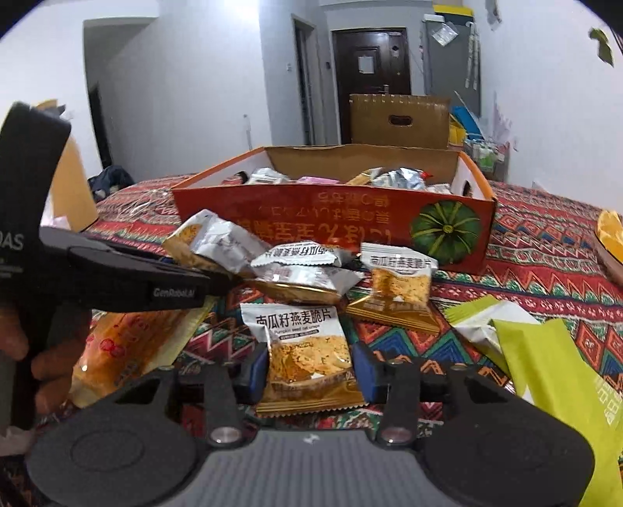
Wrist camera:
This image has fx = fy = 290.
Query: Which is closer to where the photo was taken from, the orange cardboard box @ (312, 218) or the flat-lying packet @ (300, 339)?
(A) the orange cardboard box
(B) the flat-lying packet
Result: B
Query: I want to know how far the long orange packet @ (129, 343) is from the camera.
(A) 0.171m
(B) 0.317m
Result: A
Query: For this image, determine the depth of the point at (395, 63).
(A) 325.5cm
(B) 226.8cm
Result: A
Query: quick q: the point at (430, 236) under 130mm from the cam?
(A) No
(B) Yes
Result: A
